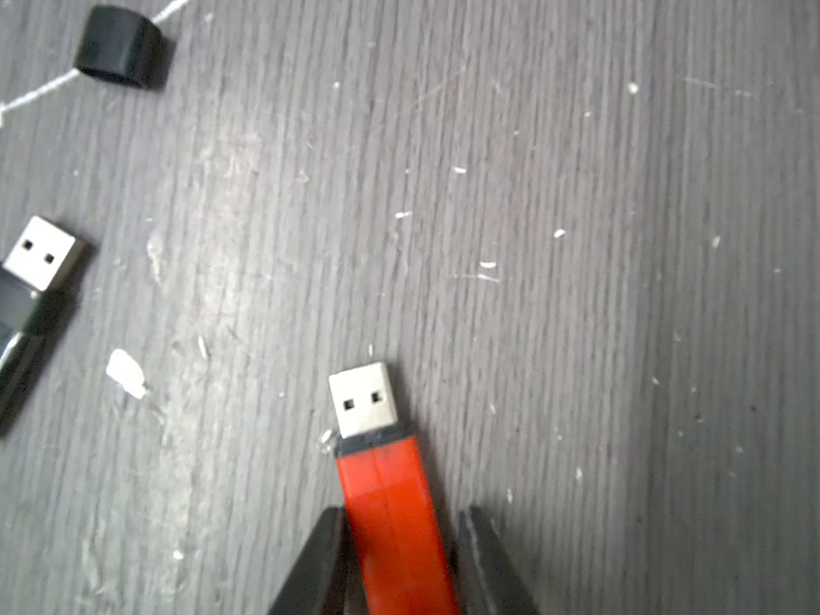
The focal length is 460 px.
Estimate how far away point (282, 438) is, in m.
0.10
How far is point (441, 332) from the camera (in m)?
0.10
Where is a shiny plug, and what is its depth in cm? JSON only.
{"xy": [365, 396], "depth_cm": 9.7}
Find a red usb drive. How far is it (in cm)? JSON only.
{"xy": [390, 490], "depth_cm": 9.1}
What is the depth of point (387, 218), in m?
0.10
